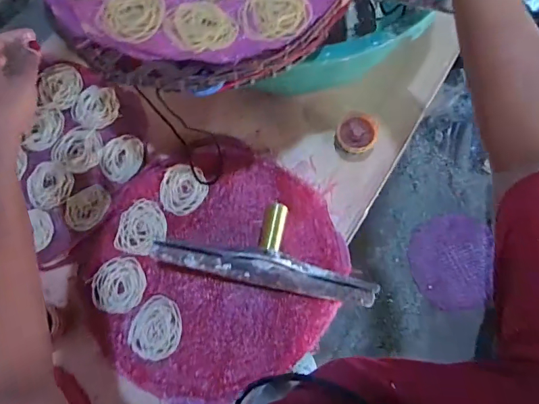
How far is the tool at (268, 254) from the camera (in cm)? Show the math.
Edge pixels: (152, 243), (380, 289)
True span across the view ≈ 33.5 cm
Span in pixels = √((380 − 152)² + (289 − 243)²) = 233 px
Focal length ≈ 420 px
Depth = focal length × true span ÷ span in pixels = 420 × 33.5 ÷ 233 = 60.4 cm
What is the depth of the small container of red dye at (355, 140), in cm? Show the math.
Edge pixels: (355, 113), (355, 161)
True span across the view ≈ 7.6 cm
Span in pixels = 161 − 113 = 48 px
Depth = focal length × true span ÷ span in pixels = 420 × 7.6 ÷ 48 = 66.5 cm
